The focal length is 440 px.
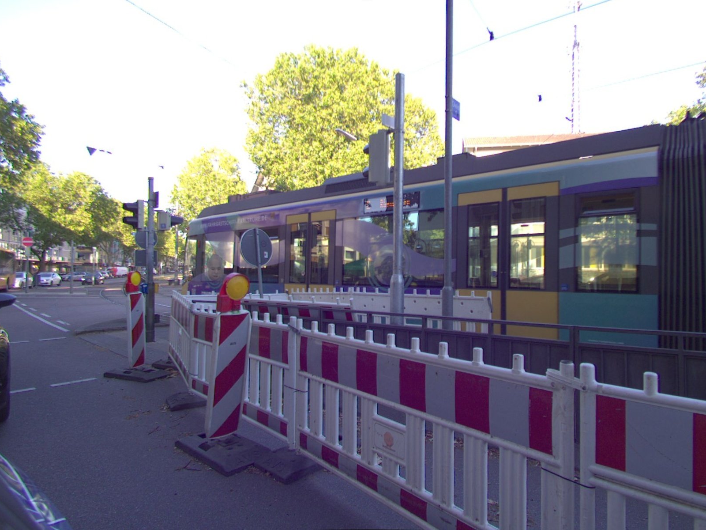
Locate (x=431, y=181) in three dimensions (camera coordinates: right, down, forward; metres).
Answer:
(1.29, -1.33, 7.16)

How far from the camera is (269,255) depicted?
7.32m

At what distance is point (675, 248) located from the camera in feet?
16.2

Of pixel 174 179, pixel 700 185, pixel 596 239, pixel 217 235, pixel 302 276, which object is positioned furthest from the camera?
pixel 174 179

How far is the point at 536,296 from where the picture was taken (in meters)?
5.89

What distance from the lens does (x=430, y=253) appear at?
23.2 ft

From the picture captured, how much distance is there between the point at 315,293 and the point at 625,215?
18.2 ft

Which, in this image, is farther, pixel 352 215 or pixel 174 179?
pixel 174 179

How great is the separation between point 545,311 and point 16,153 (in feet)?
141

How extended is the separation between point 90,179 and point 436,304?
80116 millimetres

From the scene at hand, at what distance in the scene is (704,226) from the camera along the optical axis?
15.4 ft

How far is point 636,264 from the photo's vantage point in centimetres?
517

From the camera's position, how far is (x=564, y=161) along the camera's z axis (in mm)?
5753

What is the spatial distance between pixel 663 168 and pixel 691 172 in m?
0.32

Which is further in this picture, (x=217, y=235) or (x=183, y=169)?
(x=183, y=169)

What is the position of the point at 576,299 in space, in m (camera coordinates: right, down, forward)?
(2.88, 0.43, 5.55)

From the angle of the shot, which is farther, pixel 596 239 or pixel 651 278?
pixel 596 239

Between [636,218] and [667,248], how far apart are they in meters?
0.48

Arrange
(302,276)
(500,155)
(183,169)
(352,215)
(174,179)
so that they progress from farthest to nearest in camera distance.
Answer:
1. (183,169)
2. (174,179)
3. (302,276)
4. (352,215)
5. (500,155)

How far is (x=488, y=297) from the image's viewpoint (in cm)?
637

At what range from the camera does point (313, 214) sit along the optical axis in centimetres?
905

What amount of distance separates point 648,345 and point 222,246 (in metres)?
9.32

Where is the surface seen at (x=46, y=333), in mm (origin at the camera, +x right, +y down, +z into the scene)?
(-7491, 1620, 11076)
